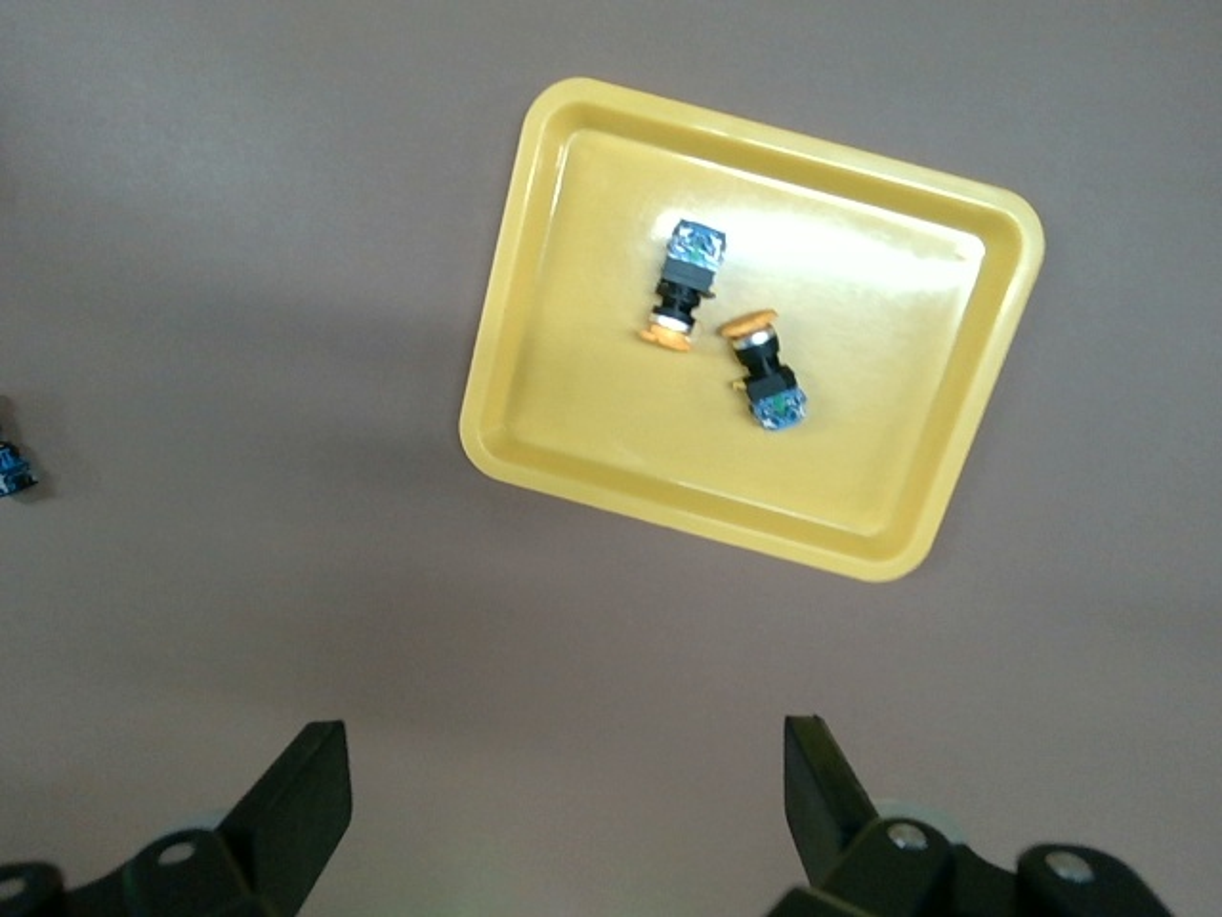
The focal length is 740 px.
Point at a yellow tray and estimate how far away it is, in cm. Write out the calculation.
Pixel: (575, 409)
Edges: (493, 265), (987, 399)
Span in pixels = √((987 − 493)² + (399 − 265)²) = 512 px
Physical span ≈ 33.3 cm
Distance from the camera = focal length × physical span ÷ span in pixels = 740 × 33.3 ÷ 512 = 48.1 cm
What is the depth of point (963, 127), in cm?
46.2
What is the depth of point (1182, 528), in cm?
50.7
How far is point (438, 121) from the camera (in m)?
0.487
